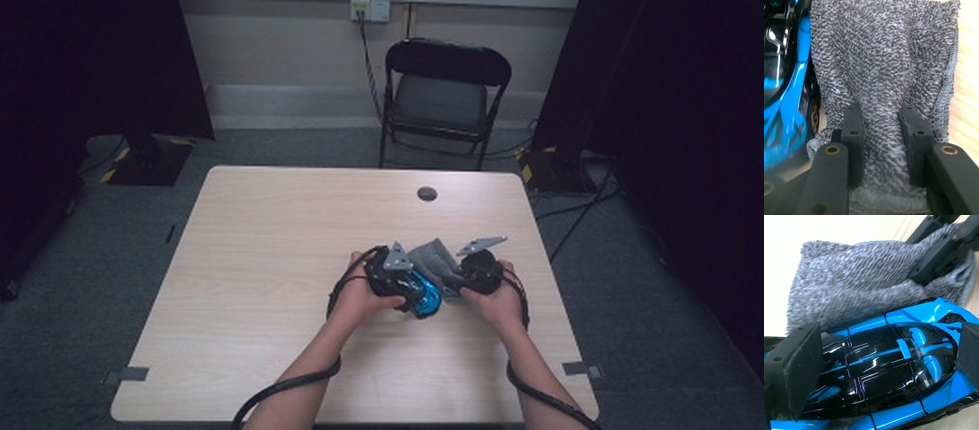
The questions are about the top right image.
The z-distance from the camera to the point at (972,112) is 0.129 m.
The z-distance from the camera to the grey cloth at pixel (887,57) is 0.086 m.
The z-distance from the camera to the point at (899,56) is 0.087 m.
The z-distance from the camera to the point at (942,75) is 0.103 m.
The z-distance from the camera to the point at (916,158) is 0.071 m.
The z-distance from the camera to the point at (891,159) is 0.072 m.
